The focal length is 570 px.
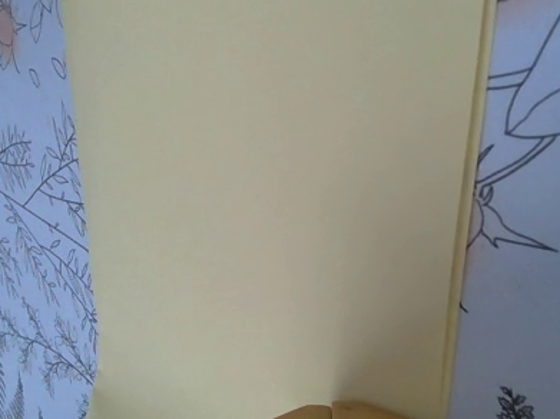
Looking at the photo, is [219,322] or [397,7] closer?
[397,7]

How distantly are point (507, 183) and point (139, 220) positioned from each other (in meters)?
0.084

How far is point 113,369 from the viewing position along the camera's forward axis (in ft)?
0.497

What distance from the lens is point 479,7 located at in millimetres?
62

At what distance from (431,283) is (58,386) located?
6.24 inches

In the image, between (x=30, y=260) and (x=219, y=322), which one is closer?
(x=219, y=322)

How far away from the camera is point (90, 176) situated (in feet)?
0.456

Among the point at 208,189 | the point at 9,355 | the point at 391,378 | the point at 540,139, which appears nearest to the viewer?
the point at 540,139

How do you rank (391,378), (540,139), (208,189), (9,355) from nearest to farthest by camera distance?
(540,139)
(391,378)
(208,189)
(9,355)

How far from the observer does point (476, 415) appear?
72 millimetres

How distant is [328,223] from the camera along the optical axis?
84 millimetres

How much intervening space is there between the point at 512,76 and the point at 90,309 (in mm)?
132

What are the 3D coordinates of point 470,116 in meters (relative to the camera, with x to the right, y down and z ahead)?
(0.022, -0.011, 0.065)

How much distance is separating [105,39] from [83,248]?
0.190 ft

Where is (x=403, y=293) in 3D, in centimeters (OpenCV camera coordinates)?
(1.7, 1.2, 7.7)

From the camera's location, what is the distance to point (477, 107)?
6.4cm

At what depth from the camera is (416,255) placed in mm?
74

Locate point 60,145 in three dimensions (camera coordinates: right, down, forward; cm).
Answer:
(-5.6, -1.6, 15.0)

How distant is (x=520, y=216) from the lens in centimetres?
6.3

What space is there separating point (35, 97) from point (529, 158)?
0.443ft

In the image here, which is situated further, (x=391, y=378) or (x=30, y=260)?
(x=30, y=260)

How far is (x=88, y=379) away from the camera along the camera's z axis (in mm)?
171

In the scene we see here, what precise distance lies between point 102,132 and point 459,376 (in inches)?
3.68
